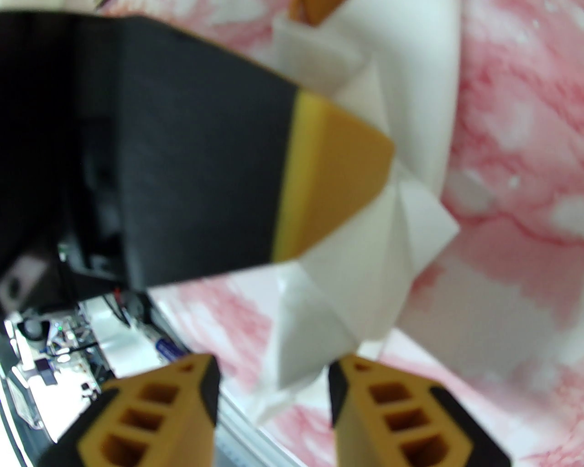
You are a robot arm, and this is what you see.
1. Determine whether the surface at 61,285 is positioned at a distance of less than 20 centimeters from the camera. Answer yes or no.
no
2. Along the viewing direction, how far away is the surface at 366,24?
about 7.5 centimeters
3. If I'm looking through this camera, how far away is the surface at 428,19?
about 6.4 centimeters
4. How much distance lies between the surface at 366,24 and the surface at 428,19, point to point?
about 2.0 centimeters
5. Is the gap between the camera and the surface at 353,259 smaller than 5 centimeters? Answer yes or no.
no
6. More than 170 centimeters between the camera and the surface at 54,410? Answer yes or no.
yes
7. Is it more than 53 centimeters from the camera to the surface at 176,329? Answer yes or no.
no
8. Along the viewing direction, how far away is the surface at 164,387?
about 6.9 centimeters
